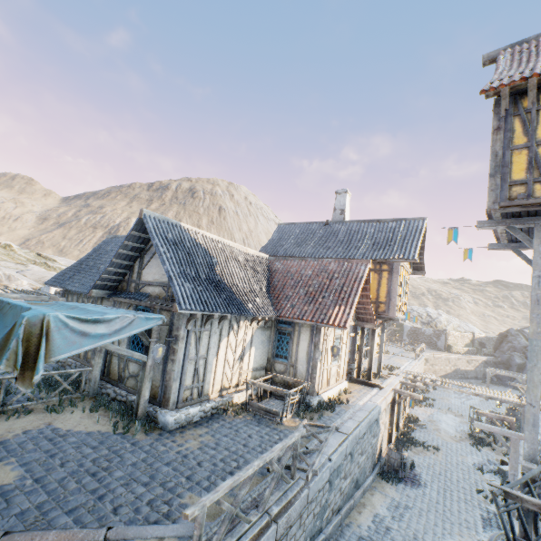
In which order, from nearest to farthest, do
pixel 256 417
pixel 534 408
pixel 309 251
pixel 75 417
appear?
1. pixel 534 408
2. pixel 75 417
3. pixel 256 417
4. pixel 309 251

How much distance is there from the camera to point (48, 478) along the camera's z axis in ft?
18.5

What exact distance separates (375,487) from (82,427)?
1130 cm

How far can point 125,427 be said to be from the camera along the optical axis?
7715 millimetres

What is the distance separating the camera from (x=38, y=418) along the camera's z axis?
7916 millimetres

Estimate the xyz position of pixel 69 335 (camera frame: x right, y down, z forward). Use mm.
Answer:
(-4547, 1479, 6608)

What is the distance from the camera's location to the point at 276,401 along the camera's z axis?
37.0 feet

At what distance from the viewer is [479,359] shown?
39.0m

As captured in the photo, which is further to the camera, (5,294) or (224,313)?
(5,294)

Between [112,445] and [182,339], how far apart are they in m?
3.07

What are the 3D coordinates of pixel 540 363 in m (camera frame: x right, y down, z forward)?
(6.36, 2.20, 6.70)

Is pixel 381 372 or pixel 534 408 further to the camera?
pixel 381 372

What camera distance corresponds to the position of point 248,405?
10827 mm

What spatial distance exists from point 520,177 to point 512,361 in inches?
1735

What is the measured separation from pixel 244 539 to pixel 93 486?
316 cm

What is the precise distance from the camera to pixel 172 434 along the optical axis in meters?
7.95

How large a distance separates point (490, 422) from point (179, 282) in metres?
22.0

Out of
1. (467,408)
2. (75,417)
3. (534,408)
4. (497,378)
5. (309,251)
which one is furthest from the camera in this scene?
(497,378)

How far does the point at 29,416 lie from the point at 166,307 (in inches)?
180

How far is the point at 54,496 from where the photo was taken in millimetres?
5202

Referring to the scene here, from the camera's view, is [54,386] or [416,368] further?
[416,368]

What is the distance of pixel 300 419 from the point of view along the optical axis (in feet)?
33.0

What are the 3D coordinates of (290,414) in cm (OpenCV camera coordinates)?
(69, 506, 1007)
